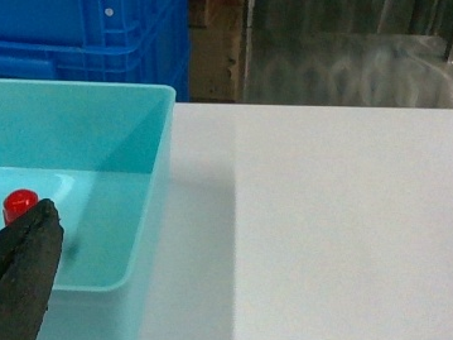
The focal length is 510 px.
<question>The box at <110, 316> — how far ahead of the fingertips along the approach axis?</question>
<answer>11.5 cm</answer>
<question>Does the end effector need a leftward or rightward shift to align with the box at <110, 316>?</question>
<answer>Left</answer>
